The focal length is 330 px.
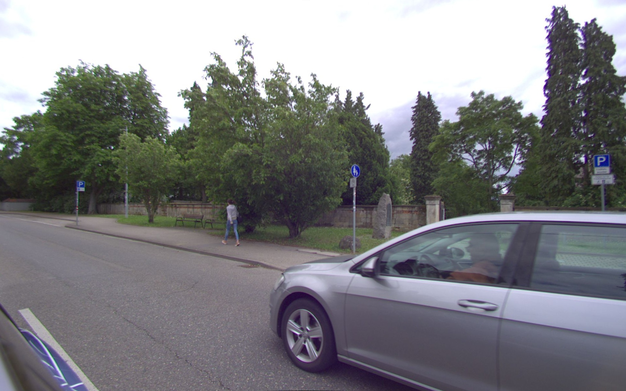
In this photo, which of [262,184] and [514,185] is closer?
[262,184]

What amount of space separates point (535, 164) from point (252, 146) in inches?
1260

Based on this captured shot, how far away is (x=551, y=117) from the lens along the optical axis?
28.7m

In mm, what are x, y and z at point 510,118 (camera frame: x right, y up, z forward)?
(22296, 8113, 35941)

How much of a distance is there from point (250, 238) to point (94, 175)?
33.1 meters

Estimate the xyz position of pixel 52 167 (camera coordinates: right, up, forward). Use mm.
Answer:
(-26996, 2776, 34377)

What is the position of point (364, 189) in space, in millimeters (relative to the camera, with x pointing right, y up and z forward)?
(3203, 282, 18614)

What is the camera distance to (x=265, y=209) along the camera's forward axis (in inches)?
548

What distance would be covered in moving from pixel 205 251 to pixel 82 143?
1359 inches

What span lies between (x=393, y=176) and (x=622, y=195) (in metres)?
20.6

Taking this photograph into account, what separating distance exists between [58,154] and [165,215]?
1326 centimetres

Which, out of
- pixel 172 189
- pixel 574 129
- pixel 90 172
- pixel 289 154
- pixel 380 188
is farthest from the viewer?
pixel 90 172

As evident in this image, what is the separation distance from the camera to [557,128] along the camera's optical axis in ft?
89.6

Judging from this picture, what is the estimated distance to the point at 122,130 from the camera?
3608cm

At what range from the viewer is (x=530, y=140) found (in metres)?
35.7

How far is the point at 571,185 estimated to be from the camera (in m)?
27.4

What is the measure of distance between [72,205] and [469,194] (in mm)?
48653

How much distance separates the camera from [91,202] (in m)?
38.4

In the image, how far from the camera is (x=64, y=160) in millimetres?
33831

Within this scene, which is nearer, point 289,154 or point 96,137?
point 289,154

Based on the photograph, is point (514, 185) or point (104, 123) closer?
point (514, 185)

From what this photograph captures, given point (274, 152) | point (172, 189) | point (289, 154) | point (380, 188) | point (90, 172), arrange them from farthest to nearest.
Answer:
1. point (90, 172)
2. point (172, 189)
3. point (380, 188)
4. point (289, 154)
5. point (274, 152)

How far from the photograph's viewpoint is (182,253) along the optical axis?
1171 centimetres
